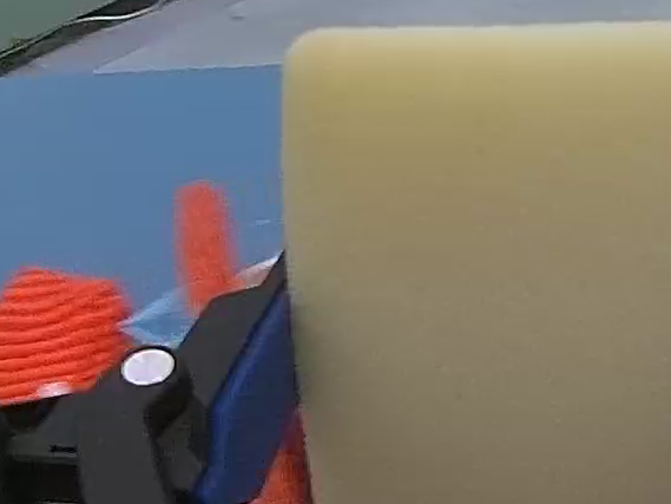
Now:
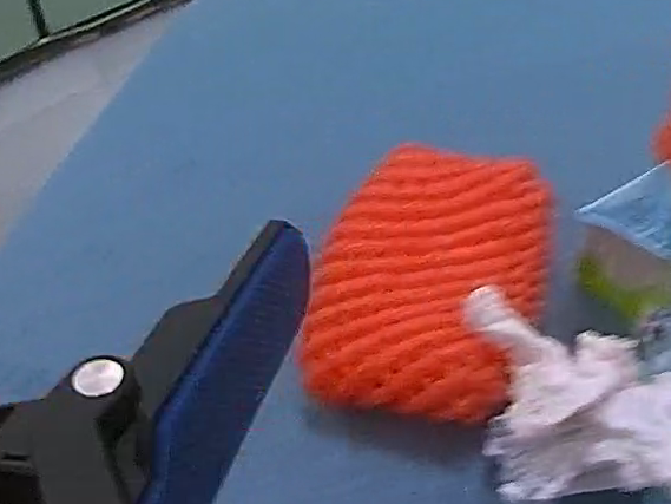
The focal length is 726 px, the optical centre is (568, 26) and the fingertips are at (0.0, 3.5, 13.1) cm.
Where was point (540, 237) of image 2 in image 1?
[114, 343]
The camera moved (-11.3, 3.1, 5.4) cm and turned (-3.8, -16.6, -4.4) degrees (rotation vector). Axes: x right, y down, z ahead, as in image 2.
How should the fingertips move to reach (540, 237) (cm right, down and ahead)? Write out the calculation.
Match in image 1: (114, 343)
Lens distortion: too large to triangulate
Estimated depth ≈ 24.3 cm
Right of the camera ≈ -0.9 cm
Down from the camera ≈ 7.3 cm
From the fingertips = (right, down, depth) - fingertips = (-0.9, 7.3, 24.3) - (0.0, 3.5, 13.1) = (-0.9, 3.8, 11.2) cm
Would closing now pinch that exact spot? no
